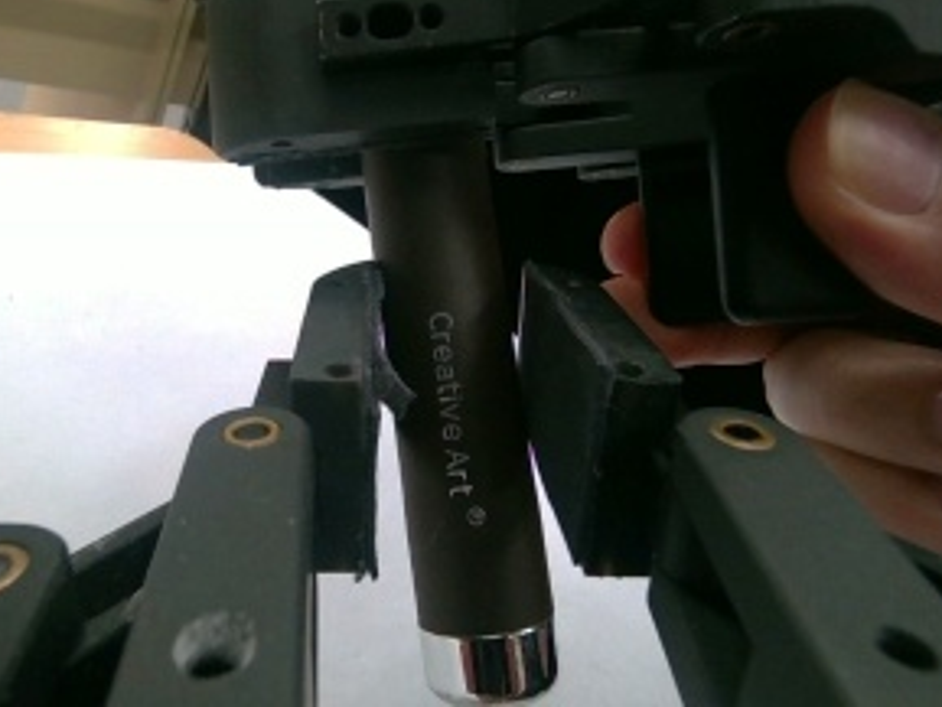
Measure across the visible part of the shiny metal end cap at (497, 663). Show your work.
Physical size ≈ 1.7 cm
Endpoints: (428, 671), (554, 658)
Size in pixels = sqrt((554 - 428)^2 + (671 - 658)^2) = 127 px
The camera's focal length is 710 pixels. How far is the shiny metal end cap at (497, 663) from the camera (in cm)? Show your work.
Distance from the camera = focal length * physical size / size in pixels = 710 * 1.7 / 127 = 9.5 cm
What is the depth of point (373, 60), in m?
0.077
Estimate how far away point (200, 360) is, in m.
0.264
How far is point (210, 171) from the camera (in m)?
0.426
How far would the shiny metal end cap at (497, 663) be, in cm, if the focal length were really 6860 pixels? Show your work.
Distance from the camera = focal length * physical size / size in pixels = 6860 * 1.7 / 127 = 91.8 cm
